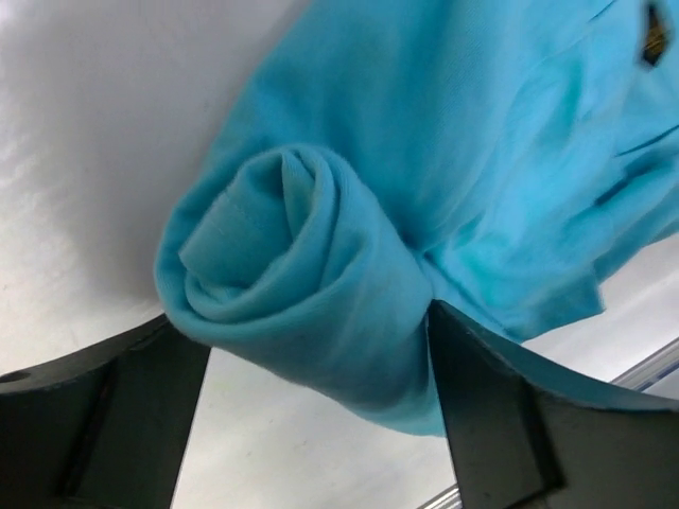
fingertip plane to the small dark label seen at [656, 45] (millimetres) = 75
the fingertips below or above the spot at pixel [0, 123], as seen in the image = below
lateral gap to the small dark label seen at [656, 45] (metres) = right 0.121
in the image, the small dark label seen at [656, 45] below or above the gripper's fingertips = above
